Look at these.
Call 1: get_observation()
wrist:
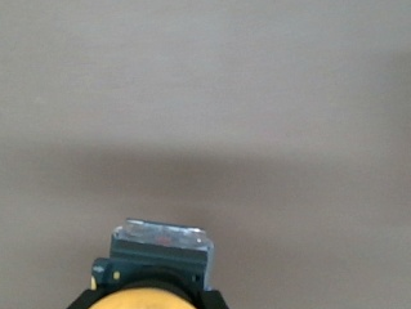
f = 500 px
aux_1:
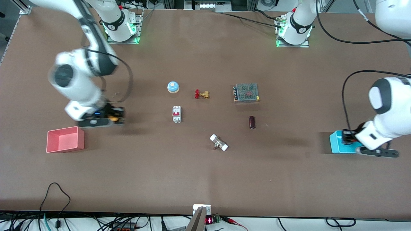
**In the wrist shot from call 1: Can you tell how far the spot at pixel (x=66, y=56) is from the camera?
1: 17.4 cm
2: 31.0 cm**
2

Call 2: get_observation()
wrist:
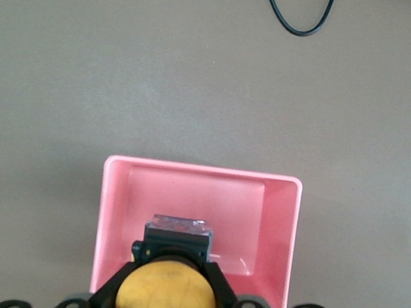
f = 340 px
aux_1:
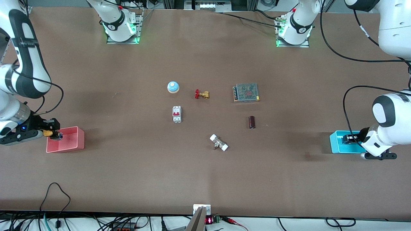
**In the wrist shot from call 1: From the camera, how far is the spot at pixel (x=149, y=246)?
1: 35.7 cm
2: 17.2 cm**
2

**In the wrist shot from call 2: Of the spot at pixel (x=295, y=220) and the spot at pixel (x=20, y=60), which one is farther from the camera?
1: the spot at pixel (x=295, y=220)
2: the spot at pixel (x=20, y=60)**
2

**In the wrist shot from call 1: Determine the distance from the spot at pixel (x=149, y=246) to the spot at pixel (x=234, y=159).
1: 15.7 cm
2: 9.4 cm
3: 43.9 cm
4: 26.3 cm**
1

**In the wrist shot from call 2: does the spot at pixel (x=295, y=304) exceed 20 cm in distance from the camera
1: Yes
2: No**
1

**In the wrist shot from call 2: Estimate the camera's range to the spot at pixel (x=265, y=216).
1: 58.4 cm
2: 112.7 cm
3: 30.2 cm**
3

